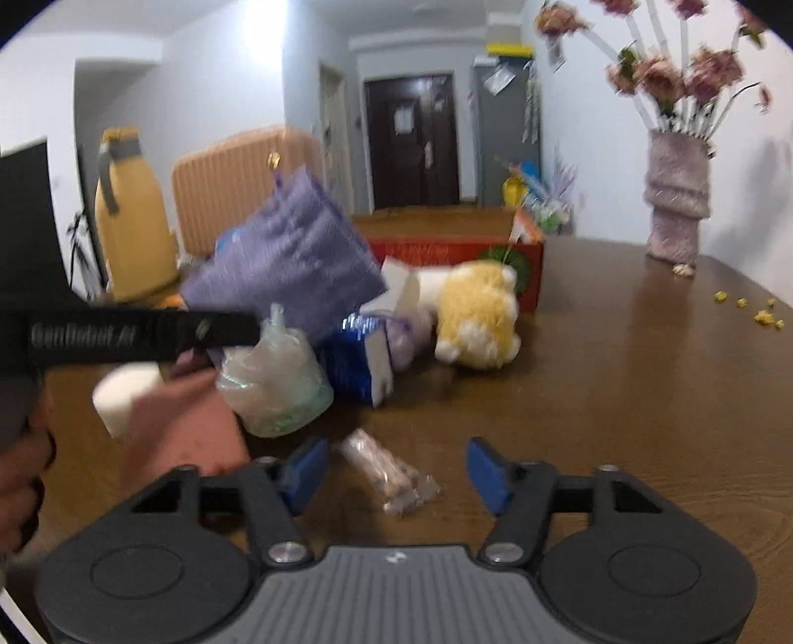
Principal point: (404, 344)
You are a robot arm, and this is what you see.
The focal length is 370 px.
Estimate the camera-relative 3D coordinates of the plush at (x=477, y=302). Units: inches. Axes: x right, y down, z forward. (2.1, -1.4, 9.4)
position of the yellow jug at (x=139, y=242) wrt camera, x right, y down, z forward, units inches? (-17.2, -7.7, 19.2)
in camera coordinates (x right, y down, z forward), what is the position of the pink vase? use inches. (18.0, -11.7, 16.3)
